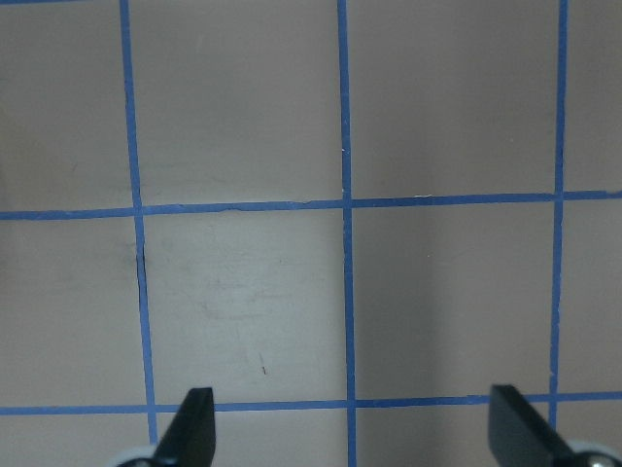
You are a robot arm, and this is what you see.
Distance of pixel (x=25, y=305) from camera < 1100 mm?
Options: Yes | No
Yes
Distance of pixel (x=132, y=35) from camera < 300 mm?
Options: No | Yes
No
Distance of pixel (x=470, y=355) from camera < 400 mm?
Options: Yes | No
No
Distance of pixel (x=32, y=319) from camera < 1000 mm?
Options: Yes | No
Yes
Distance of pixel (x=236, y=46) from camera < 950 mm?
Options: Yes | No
Yes
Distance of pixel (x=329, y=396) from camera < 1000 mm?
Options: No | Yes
Yes
